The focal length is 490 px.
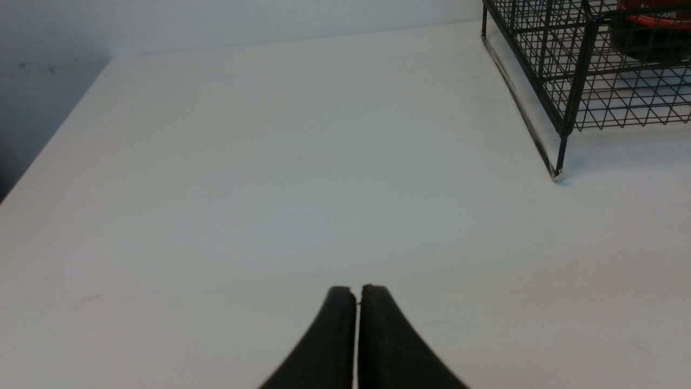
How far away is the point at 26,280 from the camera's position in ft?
1.05

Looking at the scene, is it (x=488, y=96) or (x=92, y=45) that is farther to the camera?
(x=92, y=45)

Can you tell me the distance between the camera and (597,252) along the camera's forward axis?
0.30 meters

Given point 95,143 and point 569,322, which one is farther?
point 95,143

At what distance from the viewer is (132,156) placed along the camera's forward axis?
416 mm

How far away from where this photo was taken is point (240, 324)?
11.06 inches

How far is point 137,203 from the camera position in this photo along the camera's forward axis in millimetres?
369

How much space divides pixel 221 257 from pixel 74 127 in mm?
246

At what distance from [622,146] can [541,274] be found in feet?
0.49

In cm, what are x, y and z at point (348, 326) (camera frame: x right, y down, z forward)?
(0.0, 2.4, 9.4)

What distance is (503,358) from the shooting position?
251 mm

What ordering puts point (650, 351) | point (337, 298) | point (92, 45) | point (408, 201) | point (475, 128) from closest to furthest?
point (337, 298) < point (650, 351) < point (408, 201) < point (475, 128) < point (92, 45)

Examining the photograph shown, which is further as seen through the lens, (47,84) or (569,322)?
(47,84)

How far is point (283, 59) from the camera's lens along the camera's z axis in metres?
0.53

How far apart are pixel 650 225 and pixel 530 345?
12.5 cm

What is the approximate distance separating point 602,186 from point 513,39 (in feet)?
0.49

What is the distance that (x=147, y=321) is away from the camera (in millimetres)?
288

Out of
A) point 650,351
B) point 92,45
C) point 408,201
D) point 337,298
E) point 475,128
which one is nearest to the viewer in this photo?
point 337,298

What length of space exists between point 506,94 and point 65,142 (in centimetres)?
39.9

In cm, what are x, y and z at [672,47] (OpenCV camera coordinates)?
(24.2, -11.4, 36.5)

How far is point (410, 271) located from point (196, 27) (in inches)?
15.94

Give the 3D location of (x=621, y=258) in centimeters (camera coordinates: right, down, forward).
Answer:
(16.2, 3.4, 29.1)

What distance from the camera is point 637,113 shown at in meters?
0.39
